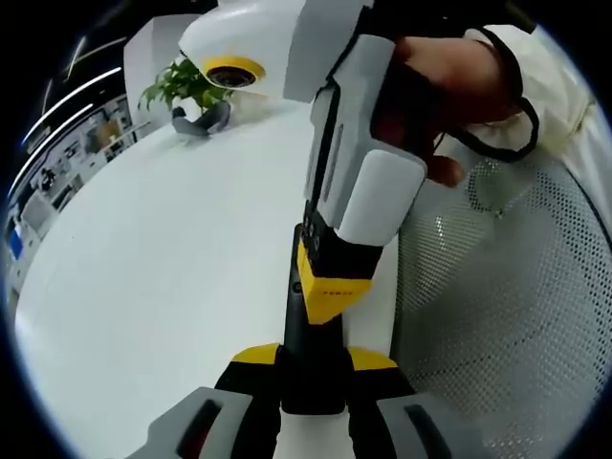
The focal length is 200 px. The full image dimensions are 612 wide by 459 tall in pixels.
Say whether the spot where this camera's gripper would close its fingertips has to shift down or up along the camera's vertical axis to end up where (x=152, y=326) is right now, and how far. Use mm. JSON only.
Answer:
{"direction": "down", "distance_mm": 21}

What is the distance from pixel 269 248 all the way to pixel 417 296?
13.7 cm

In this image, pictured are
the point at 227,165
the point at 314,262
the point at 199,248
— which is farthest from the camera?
the point at 227,165

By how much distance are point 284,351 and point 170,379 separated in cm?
10.0

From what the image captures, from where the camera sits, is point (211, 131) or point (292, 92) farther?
point (211, 131)

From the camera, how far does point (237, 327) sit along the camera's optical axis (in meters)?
0.13

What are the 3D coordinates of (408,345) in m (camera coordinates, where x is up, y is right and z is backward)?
(-0.075, 0.068, -0.125)

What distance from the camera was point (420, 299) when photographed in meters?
0.14

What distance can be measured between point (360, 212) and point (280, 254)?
5.01 inches

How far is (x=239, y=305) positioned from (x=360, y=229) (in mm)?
121

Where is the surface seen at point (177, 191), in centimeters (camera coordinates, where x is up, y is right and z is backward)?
(8.2, -21.5, -25.3)

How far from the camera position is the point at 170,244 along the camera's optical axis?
0.18 meters

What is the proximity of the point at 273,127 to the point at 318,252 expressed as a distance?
476mm

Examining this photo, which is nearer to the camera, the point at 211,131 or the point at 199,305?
the point at 199,305

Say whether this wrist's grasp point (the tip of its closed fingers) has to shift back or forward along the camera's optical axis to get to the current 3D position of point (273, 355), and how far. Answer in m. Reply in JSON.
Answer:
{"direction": "back", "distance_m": 0.034}

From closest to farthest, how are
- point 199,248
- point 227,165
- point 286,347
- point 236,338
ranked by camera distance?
point 286,347
point 236,338
point 199,248
point 227,165

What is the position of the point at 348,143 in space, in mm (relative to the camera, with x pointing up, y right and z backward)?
(29, 9, -52)

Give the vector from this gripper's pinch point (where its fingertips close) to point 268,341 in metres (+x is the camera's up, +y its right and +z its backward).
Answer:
(-0.017, -0.031, -0.003)

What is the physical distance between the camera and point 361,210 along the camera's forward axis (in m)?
0.06

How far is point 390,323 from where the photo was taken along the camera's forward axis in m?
0.14

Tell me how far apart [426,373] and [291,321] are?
0.10 meters

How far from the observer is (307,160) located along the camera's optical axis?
30.4 cm

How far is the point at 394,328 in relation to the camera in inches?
5.50

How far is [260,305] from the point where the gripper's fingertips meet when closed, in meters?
0.04

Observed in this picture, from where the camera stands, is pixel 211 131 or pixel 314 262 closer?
pixel 314 262

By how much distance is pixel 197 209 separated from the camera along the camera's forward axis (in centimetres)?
22.1

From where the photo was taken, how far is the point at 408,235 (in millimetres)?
192
